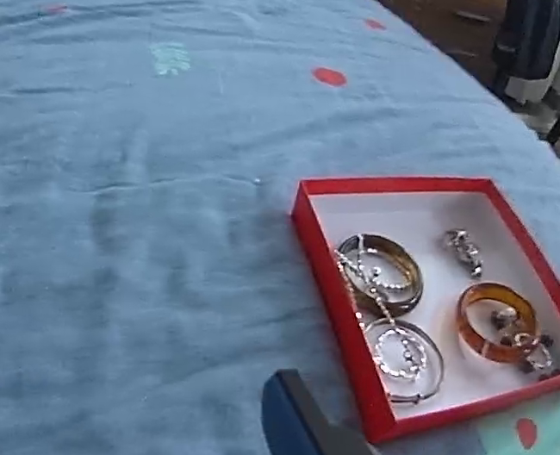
Tell me the distance between the surface at (x=141, y=99) and the surface at (x=483, y=80). [m] -> About 1.894 m.
What's the additional depth of the surface at (x=483, y=80) compared with the surface at (x=164, y=304)? [m] -> About 1.710 m.
Distance of the surface at (x=76, y=395) relative to the surface at (x=14, y=335)? [m] -> About 0.060 m.
For my depth test, please say which of the surface at (x=25, y=98) and the surface at (x=76, y=395) is the farther object. -> The surface at (x=25, y=98).
Give the 3D distance separating the surface at (x=25, y=98) and the surface at (x=508, y=15). [m] -> About 1.737 m.
Need depth of the surface at (x=508, y=15) from the camera. [m] -> About 1.673 m.
